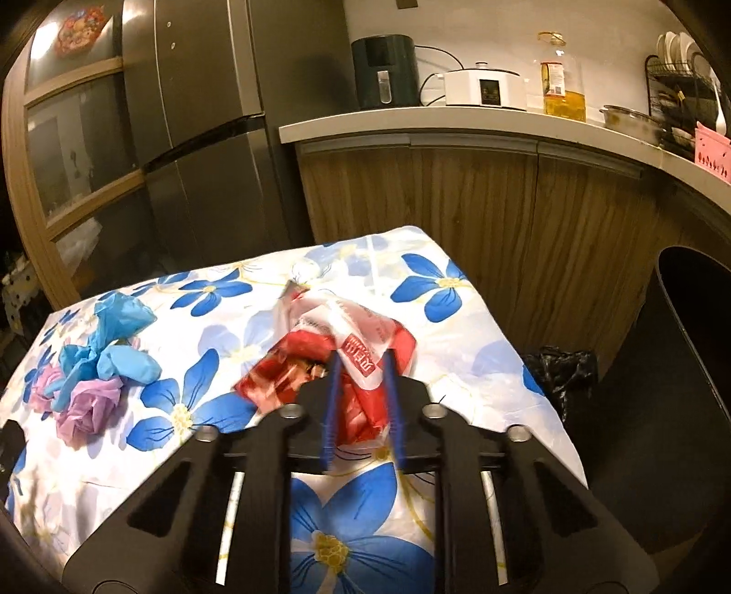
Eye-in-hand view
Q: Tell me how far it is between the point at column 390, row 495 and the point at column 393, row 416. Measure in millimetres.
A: Roughly 63 mm.
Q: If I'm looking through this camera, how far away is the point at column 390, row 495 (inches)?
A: Roughly 4.1 in.
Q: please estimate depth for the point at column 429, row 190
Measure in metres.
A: Roughly 0.619 m.
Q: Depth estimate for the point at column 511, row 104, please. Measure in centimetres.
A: Roughly 58.7 cm.
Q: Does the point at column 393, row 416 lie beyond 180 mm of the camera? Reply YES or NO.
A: NO.
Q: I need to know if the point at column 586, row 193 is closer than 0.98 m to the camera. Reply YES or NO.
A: YES.
